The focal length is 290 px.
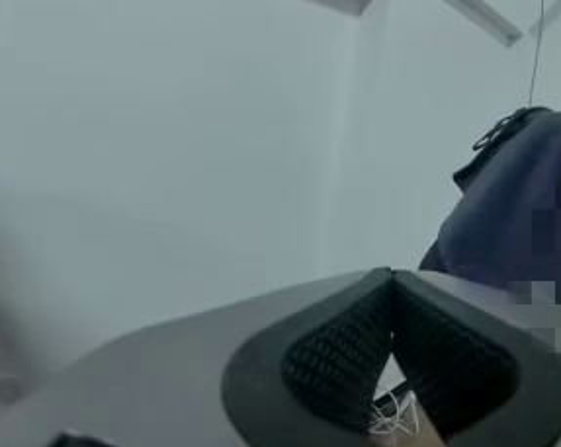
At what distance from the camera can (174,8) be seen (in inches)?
19.48

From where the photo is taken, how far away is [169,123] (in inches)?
23.29

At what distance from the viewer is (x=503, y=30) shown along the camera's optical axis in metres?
0.69

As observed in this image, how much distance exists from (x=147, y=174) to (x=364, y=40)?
58.1 cm

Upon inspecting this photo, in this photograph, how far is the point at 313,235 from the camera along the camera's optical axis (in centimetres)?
83.7

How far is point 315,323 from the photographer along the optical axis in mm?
82

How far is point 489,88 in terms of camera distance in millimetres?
774

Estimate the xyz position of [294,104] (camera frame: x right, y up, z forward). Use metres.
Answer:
(0.021, 0.274, 0.666)

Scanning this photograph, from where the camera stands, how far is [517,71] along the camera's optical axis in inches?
30.46

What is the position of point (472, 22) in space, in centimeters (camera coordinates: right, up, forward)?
(56.5, 60.9, 62.7)

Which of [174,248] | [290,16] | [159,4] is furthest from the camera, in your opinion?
[174,248]

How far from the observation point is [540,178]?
0.14 m

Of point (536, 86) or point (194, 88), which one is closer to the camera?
point (194, 88)

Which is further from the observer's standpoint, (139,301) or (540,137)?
(139,301)

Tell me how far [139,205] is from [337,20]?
617 millimetres

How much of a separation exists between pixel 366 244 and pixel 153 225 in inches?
19.93

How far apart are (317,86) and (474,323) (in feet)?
2.29
